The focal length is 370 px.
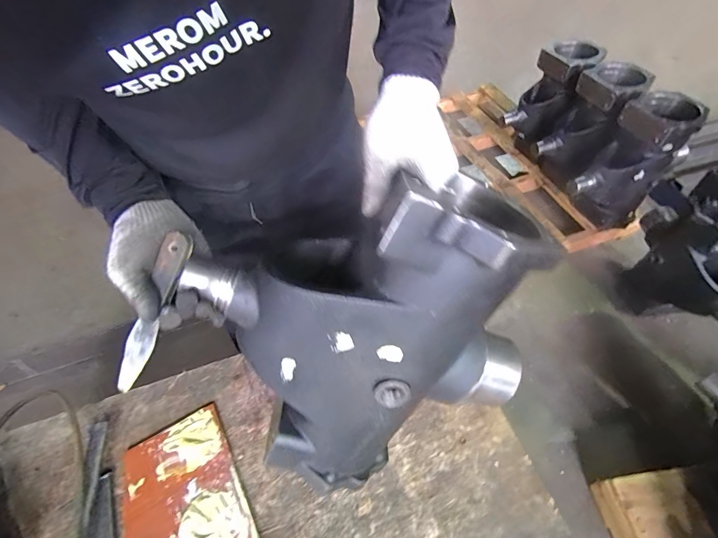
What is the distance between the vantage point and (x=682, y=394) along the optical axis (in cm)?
104.8

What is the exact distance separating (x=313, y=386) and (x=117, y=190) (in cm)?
29.9

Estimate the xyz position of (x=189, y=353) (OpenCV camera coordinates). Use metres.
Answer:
(-0.572, 0.287, 1.250)

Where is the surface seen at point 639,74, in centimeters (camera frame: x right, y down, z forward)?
(91.5, -63.4, 120.5)

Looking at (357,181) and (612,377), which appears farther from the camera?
(612,377)

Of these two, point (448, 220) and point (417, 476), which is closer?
point (448, 220)

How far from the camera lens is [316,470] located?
18.89 inches

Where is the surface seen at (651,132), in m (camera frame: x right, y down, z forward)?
(0.855, -0.401, 1.081)

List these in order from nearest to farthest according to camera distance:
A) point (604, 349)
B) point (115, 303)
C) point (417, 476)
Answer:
point (417, 476) < point (604, 349) < point (115, 303)

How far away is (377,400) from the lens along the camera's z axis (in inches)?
15.90

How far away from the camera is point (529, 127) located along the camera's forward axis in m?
1.458

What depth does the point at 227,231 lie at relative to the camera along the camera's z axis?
57.9cm

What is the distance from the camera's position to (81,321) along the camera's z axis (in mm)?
1431

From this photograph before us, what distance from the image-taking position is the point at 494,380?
0.472 metres

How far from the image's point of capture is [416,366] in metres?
0.389

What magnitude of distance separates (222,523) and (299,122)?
1.894 ft

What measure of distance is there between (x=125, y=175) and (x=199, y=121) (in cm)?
10.9

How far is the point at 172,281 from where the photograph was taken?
0.393 m

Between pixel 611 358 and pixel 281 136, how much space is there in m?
1.197

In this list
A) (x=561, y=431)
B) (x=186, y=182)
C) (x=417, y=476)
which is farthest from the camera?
(x=561, y=431)

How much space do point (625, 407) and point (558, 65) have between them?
3.806ft

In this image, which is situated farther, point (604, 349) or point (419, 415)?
point (604, 349)

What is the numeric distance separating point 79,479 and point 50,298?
3.944 feet
